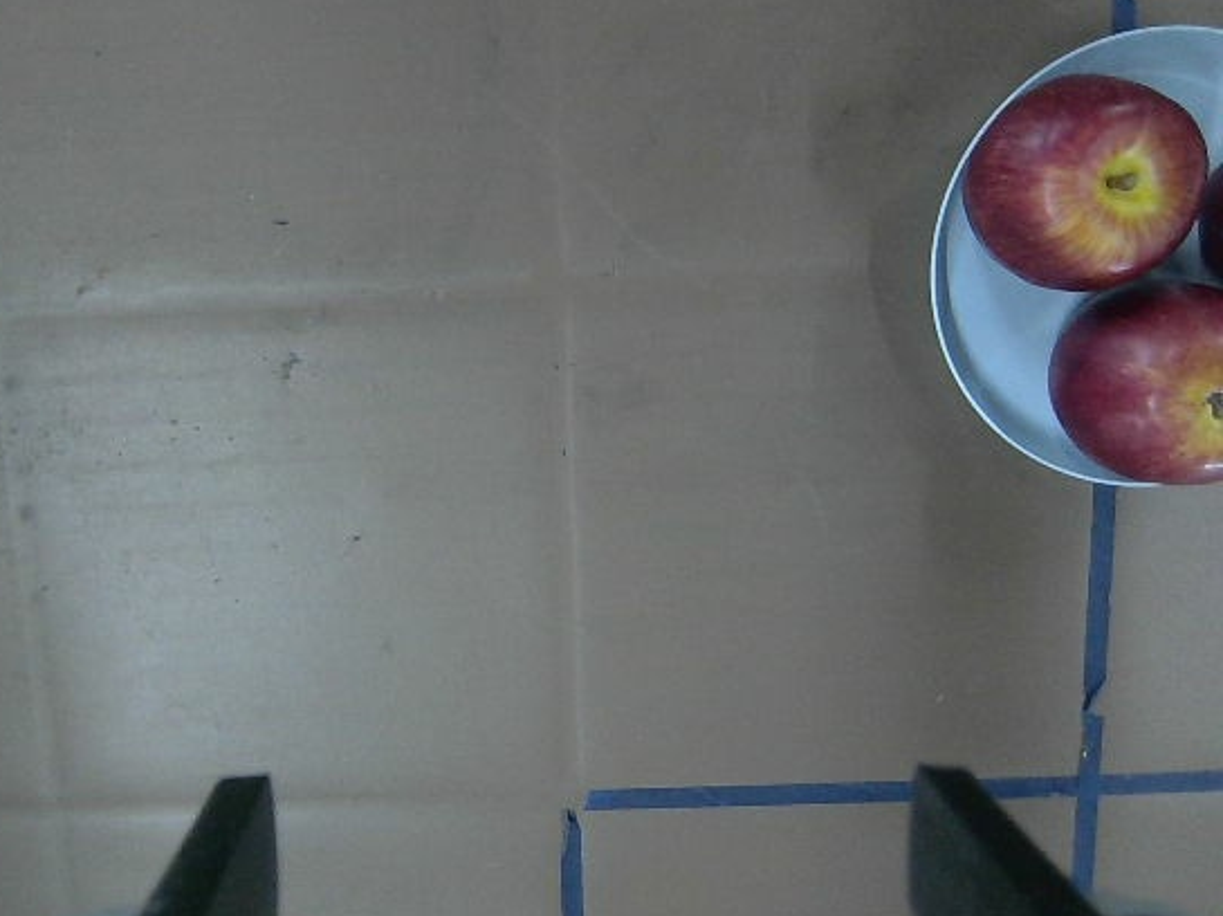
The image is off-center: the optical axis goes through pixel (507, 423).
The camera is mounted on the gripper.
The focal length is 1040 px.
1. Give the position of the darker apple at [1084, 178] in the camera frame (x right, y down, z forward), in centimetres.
[20.1, -8.5, 36.1]
